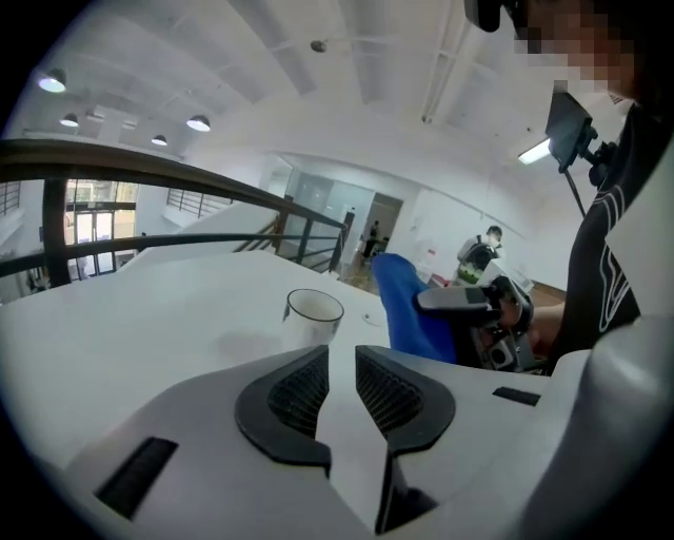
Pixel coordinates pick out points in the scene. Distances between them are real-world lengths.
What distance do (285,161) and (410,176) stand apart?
339.8 centimetres

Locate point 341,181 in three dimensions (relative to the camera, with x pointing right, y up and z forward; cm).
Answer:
(-0.5, 257.2, 436.1)

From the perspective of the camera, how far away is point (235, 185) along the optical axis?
52.1cm

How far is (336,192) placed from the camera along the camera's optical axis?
4.464 metres

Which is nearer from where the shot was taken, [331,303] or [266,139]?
[331,303]

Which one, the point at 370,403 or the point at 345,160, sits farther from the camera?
the point at 345,160

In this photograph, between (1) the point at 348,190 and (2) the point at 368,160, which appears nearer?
(2) the point at 368,160

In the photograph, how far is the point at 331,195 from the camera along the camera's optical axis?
4.507 meters

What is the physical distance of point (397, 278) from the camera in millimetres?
181

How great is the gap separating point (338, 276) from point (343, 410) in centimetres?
309.2

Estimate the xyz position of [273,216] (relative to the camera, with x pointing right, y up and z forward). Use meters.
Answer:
(-1.364, 1.045, 2.950)

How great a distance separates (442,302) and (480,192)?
370.4 centimetres

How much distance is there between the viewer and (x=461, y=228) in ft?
8.400

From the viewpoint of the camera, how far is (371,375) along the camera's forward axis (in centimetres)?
8.6

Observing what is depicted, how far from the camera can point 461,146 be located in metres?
2.224

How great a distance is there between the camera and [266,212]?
2.732m

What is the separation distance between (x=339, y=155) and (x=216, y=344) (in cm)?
349.6
